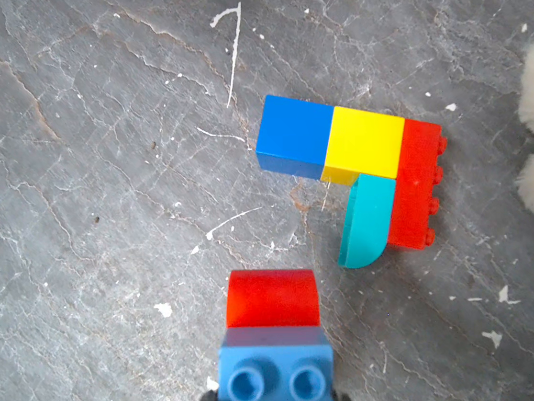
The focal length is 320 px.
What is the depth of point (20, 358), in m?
0.200
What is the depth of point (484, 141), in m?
0.198
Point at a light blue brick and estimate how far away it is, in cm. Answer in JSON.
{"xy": [274, 362], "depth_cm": 8.2}
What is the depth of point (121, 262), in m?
0.203
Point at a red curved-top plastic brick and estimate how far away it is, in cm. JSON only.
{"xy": [271, 296], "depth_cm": 9.9}
